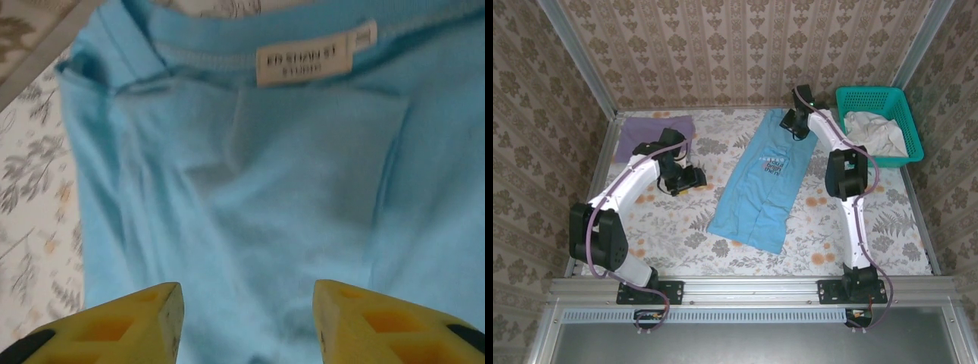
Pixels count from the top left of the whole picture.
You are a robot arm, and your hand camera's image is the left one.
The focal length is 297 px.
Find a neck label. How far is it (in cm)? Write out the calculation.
Pixel: (305, 63)
Edges: (256, 71), (374, 42)
Apparent size = √((374 - 256)² + (71 - 42)²) = 122 px
True size ≈ 5.0 cm
Distance = focal length × true size / apparent size = 297 × 5.0 / 122 = 12.2 cm
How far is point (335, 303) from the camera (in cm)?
7.4
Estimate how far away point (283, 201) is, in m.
0.131
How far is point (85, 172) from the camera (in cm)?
16.2
